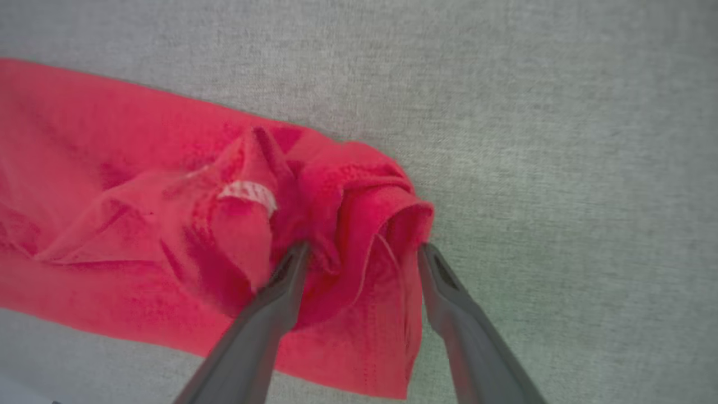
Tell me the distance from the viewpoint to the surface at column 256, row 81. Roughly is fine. 13 cm.
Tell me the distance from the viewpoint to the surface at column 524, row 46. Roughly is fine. 11 cm.
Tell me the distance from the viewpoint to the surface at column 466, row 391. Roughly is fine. 6 cm.
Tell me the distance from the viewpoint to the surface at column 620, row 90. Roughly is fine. 11 cm.
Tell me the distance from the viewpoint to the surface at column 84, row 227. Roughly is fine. 13 cm.
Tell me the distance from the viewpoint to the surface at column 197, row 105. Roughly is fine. 13 cm.
